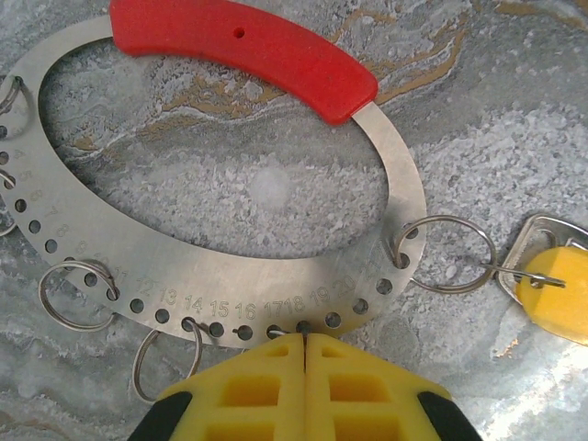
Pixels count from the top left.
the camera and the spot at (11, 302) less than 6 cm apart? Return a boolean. False
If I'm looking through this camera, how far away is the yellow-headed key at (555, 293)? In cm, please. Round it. About 9 cm from the camera.
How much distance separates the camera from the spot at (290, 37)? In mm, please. 99 mm from the camera.
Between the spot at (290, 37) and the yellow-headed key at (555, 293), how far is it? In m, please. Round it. Estimated: 0.10 m.
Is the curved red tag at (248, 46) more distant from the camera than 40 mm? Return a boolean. True
